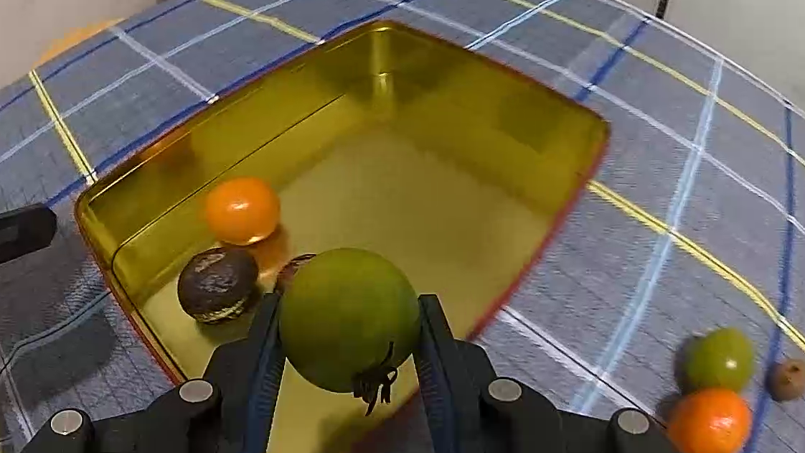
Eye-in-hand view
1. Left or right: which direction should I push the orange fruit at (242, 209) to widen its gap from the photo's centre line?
left
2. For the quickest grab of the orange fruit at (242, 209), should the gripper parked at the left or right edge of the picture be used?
left
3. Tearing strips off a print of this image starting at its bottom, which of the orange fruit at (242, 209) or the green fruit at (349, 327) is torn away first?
the green fruit
